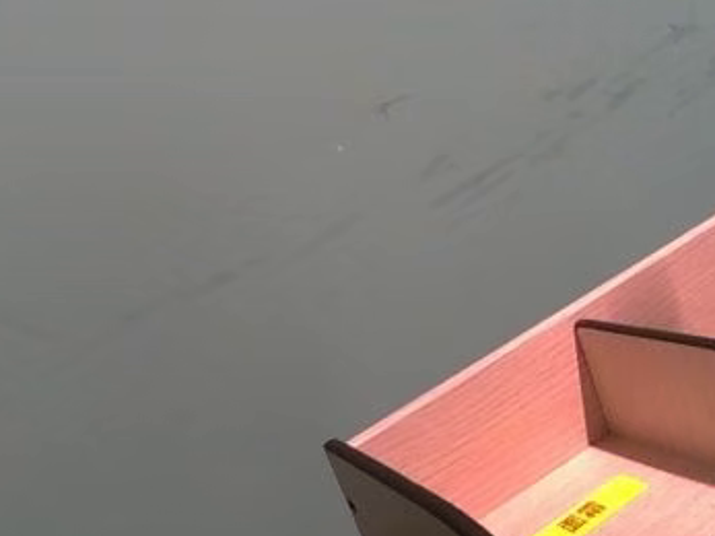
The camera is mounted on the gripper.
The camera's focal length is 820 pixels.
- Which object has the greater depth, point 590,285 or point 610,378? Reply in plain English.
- Of point 590,285 and point 610,378, the one sitting further away is point 590,285.
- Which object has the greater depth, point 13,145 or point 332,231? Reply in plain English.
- Of point 13,145 and point 332,231, the one sitting further away is point 332,231.
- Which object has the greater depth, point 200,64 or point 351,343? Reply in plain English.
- Of point 200,64 and point 351,343, the one sitting further away is point 351,343.
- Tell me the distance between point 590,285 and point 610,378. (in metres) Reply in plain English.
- In the real scene, point 590,285 and point 610,378 are separated by 0.158 m, point to point.
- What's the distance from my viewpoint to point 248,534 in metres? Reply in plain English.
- Measured from the camera, point 248,534 is 0.418 m away.
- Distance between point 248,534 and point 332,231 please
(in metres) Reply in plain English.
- The actual distance between point 248,534 and point 332,231 is close to 0.163 m.
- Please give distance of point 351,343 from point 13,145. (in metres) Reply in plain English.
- From point 351,343 to point 13,145 it is 0.190 m.
